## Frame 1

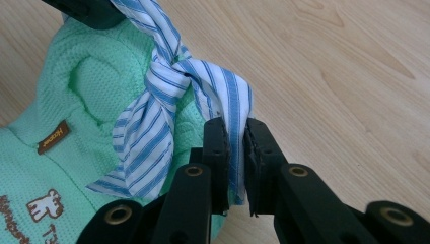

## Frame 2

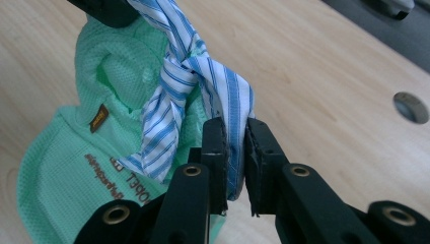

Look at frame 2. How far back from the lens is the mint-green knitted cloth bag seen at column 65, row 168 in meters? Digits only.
0.190
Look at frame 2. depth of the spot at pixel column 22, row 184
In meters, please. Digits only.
0.181
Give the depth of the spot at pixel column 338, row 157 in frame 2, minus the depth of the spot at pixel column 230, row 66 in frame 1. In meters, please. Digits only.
0.052
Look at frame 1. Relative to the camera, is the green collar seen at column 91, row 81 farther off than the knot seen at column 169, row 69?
yes
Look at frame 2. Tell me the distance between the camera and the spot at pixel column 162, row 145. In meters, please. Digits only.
0.097
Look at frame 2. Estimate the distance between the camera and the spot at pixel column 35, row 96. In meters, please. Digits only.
0.223
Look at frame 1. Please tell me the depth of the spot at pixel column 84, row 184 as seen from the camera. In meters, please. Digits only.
0.129
